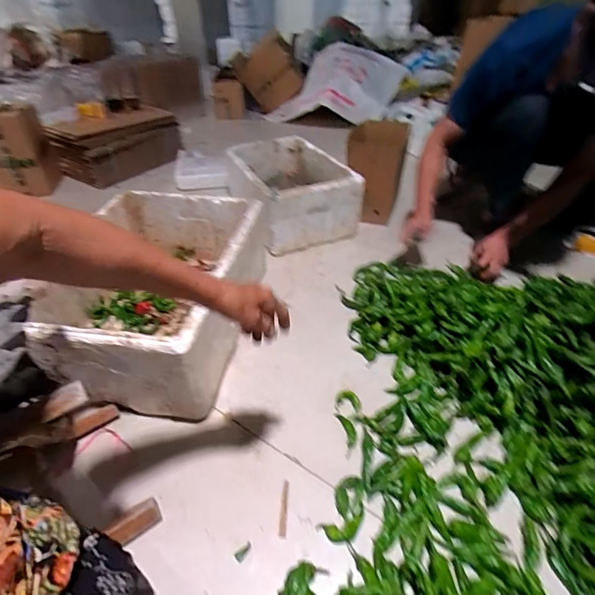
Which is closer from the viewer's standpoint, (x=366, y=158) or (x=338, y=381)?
(x=338, y=381)

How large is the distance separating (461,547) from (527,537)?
10.6 centimetres

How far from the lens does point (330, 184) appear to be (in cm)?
114.7

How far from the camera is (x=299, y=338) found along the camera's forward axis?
975 mm

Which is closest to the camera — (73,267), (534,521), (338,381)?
(73,267)

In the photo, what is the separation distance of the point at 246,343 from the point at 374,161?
0.775 meters

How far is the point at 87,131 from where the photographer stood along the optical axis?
1660 mm

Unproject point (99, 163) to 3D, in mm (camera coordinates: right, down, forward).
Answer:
(-892, -601, 1600)

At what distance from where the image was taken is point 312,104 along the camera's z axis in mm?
2057

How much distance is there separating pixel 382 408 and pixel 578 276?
0.837 m

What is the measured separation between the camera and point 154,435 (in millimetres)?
764

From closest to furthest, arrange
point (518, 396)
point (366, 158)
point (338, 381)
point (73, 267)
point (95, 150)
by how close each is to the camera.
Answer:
point (73, 267)
point (518, 396)
point (338, 381)
point (366, 158)
point (95, 150)

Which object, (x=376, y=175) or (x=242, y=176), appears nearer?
(x=376, y=175)

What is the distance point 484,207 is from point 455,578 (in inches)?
41.00

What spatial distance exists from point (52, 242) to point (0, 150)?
1.650 meters

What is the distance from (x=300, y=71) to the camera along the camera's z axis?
2244mm

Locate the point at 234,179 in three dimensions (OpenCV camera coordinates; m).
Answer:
(-0.275, -0.517, 1.573)

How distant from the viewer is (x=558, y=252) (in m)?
1.309

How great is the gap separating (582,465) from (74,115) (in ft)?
7.333

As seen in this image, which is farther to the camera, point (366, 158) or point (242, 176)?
point (242, 176)

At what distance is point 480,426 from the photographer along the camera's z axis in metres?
0.768

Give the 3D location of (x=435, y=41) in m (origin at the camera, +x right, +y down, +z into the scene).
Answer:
(0.798, -1.484, 2.101)

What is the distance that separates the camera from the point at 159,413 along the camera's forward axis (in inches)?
30.60
